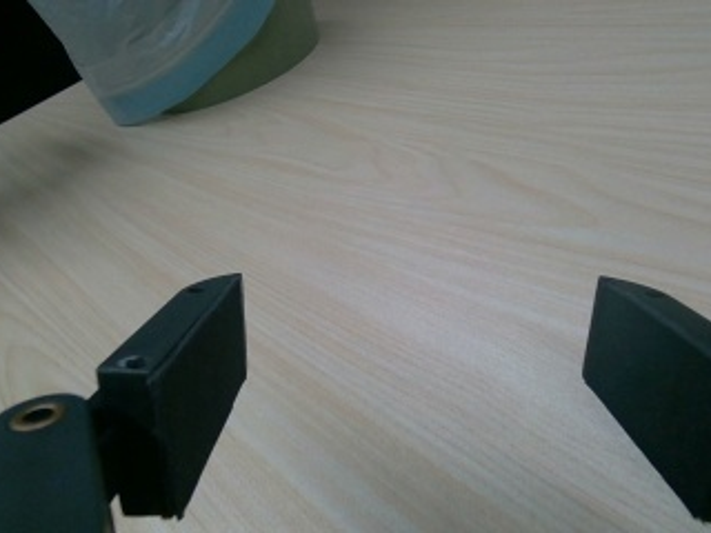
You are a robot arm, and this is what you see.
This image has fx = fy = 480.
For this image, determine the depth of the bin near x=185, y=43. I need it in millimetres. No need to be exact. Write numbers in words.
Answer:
three hundred thirty-five millimetres
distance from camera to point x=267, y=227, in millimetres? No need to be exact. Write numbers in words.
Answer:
two hundred twenty-nine millimetres
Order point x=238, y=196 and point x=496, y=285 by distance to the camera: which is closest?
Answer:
point x=496, y=285
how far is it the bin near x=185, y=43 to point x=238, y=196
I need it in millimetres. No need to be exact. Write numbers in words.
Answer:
one hundred fifty millimetres
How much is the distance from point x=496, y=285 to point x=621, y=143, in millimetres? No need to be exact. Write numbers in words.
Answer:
ninety-two millimetres
